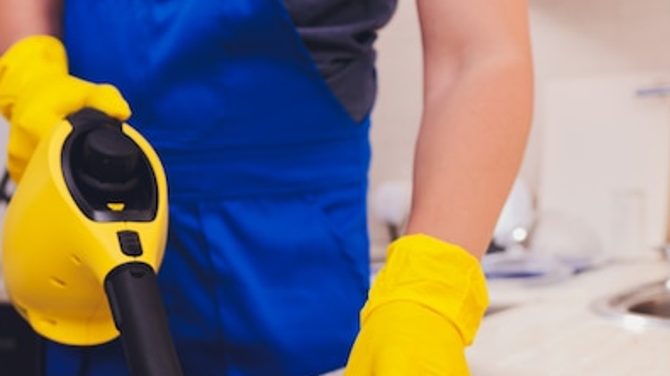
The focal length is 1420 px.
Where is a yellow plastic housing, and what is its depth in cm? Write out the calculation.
Pixel: (70, 248)
Edges: (58, 341), (70, 124)
Span in pixels = √((70 - 58)² + (341 - 124)²) = 217 px
True span ≈ 19.0 cm
Depth = focal length × true span / span in pixels = 1420 × 19.0 / 217 = 124.3 cm
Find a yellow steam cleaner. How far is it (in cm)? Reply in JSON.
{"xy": [112, 288], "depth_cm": 114.9}
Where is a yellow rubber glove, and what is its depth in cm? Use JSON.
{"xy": [414, 370], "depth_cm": 111.2}
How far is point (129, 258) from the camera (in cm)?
115.9
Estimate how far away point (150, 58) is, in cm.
142.5
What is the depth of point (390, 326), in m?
1.155
